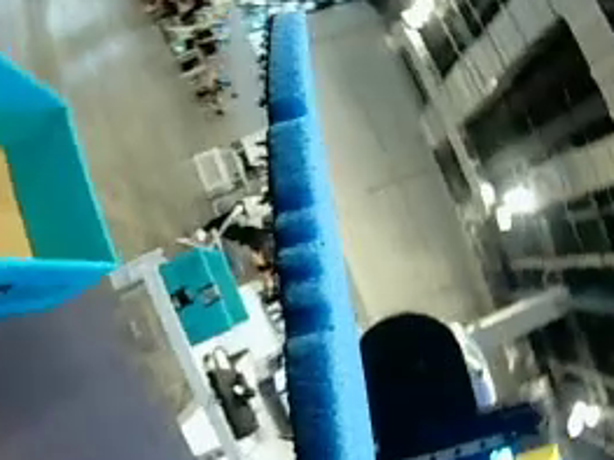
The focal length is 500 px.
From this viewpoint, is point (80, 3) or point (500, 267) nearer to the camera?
point (80, 3)

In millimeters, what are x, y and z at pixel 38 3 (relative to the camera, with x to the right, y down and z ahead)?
(-2227, -1984, 3347)

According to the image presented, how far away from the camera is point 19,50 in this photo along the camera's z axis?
280.5cm

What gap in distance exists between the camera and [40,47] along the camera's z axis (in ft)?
10.436

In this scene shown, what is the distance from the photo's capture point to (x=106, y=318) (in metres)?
0.897

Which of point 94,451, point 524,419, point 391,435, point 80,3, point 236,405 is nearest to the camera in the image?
point 524,419

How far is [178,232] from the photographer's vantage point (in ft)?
17.286

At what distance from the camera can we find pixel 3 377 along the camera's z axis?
50.7 centimetres

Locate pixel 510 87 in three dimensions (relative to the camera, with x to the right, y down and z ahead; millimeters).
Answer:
(3052, -2375, 7113)

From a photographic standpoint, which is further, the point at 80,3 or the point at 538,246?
the point at 538,246

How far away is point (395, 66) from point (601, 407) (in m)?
6.982

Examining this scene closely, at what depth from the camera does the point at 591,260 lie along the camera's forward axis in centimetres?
625.5

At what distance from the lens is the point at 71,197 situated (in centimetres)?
71.6

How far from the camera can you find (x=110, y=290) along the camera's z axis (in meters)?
0.987

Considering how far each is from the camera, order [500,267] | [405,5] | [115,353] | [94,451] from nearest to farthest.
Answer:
1. [94,451]
2. [115,353]
3. [500,267]
4. [405,5]

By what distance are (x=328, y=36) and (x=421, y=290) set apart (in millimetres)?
5117

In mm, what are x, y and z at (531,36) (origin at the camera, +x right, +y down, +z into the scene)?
(2984, -2912, 6135)

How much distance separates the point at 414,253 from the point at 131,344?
7.827m

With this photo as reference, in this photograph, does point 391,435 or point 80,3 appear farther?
point 80,3

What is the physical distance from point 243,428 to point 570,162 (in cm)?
616.6

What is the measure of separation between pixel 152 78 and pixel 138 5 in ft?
6.961

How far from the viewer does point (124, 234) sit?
3.707 metres

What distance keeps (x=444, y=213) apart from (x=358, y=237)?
5.235ft
